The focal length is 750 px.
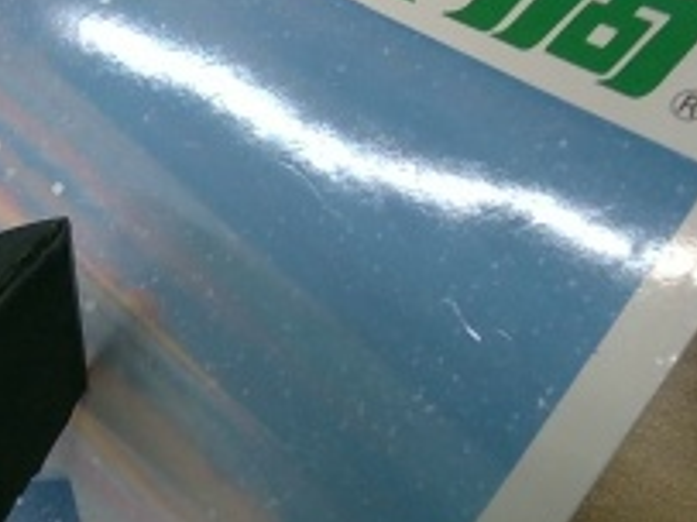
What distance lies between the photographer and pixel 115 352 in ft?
0.32

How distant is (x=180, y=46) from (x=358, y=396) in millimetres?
59

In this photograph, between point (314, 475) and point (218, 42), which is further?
point (218, 42)

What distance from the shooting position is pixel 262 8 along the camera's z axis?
109 millimetres

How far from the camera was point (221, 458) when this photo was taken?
3.61 inches

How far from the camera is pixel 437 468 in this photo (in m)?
0.09

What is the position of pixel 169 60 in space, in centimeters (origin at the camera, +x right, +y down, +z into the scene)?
(-2.7, -3.0, 11.0)

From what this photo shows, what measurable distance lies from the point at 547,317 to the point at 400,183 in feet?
0.08

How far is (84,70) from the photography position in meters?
0.11

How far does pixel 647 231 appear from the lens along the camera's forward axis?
0.277ft

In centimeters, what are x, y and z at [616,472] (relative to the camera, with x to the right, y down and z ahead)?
(3.5, 2.7, 10.0)

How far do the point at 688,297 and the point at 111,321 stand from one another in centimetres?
7.1

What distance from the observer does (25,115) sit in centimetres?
11.3

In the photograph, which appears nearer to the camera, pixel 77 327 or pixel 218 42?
pixel 77 327

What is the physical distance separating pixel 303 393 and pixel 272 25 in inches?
2.09

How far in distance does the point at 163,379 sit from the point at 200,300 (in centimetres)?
1.1

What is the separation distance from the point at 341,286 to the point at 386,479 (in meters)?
0.02

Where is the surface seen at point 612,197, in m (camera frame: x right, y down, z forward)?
(0.031, -0.007, 0.087)

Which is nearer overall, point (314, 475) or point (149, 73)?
point (314, 475)

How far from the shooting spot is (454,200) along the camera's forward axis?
9.3cm

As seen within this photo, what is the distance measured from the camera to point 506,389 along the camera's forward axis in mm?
85
